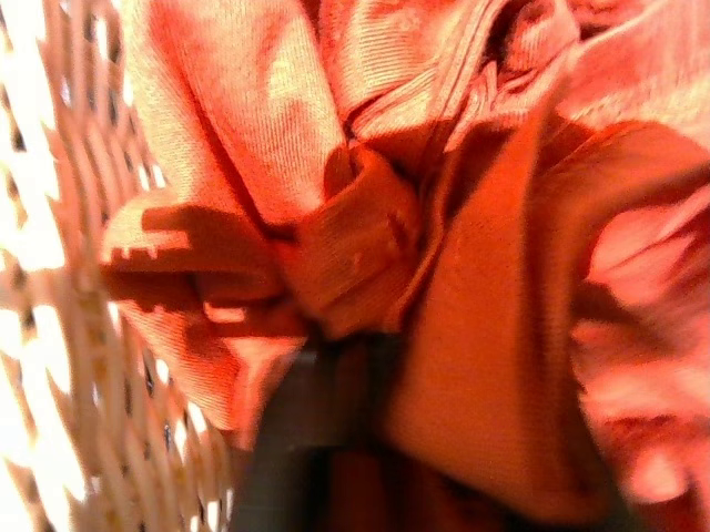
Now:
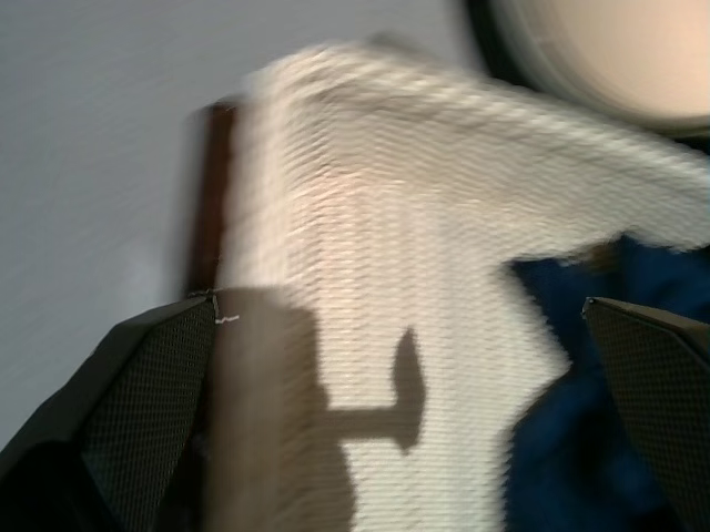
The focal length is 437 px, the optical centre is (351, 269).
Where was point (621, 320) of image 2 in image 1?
on the gripper
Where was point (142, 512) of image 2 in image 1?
on the gripper
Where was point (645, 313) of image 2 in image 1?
on the gripper
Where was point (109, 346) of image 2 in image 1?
on the gripper
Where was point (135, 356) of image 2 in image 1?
on the gripper
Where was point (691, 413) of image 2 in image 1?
on the gripper
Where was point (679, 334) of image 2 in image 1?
on the gripper
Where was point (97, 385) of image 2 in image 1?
on the gripper
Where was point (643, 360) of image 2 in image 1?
on the gripper
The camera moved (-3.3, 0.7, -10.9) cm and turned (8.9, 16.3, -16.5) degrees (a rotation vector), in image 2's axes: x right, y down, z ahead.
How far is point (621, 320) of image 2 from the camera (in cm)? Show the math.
Same point in image 1: it moves with the camera, so can't triangulate
Depth by eye ≈ 8.9 cm
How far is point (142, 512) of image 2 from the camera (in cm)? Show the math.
Same point in image 1: it moves with the camera, so can't triangulate
Depth by eye ≈ 7.3 cm
